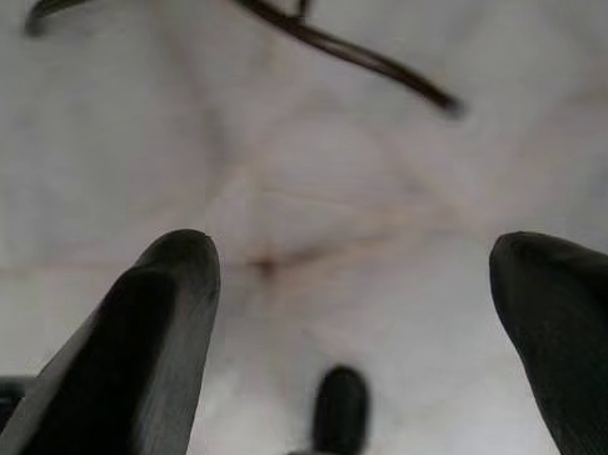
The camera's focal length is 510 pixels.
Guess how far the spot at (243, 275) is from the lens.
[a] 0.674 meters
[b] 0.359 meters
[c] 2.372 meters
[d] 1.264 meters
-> [a]
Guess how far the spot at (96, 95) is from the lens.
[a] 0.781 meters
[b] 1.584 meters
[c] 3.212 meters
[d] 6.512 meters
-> [a]
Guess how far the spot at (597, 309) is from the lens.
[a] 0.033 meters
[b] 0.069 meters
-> [b]
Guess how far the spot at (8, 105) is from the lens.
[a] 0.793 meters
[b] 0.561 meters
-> [a]
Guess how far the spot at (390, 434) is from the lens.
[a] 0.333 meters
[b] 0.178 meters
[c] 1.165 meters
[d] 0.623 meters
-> [d]
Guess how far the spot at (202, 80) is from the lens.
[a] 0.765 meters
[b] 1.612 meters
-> [a]
